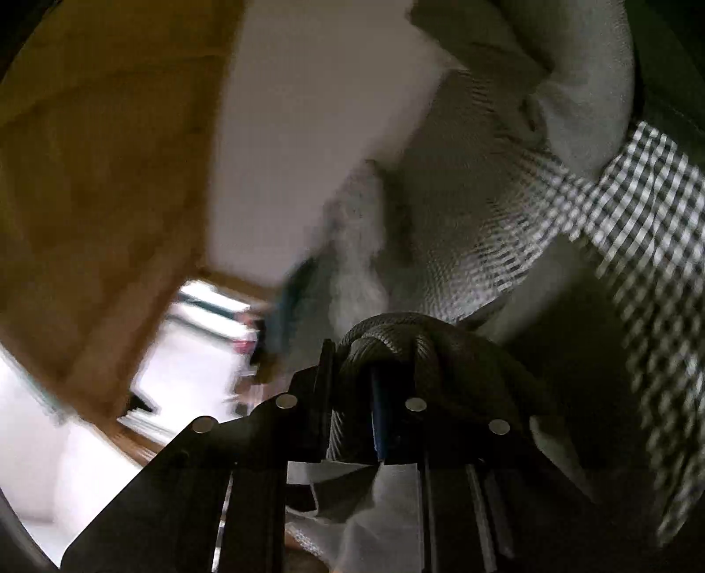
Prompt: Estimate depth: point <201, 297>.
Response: Point <201, 297> sits about 213.1 cm away.

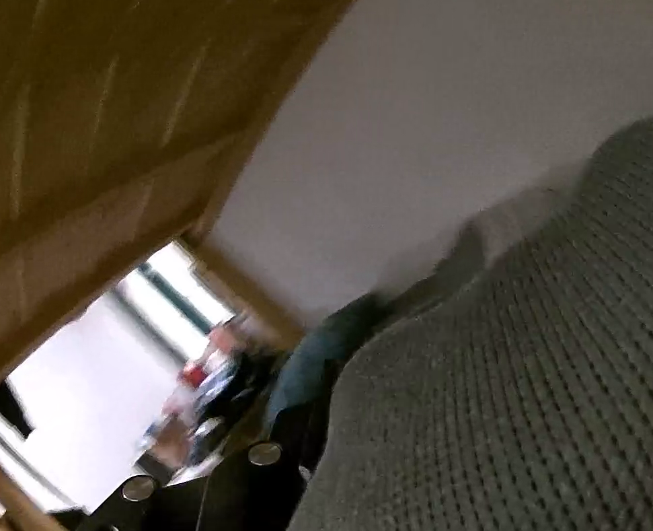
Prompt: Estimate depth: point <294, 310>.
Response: Point <294, 310> sits about 160.5 cm away.

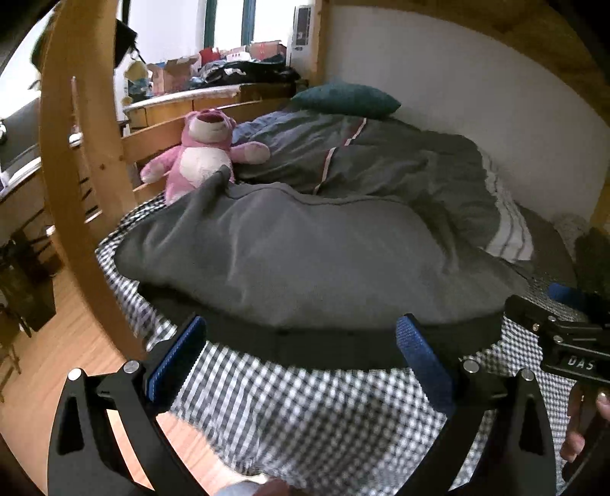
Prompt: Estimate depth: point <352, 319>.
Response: Point <352, 319> sits about 23.8 cm away.

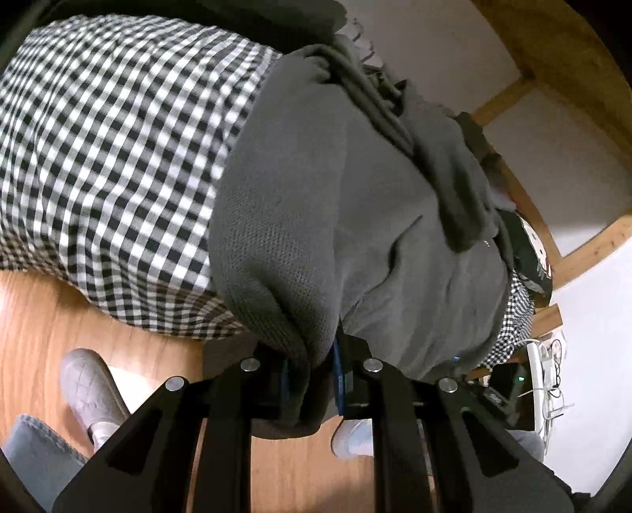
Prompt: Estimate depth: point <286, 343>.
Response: Point <286, 343> sits about 9.1 cm away.

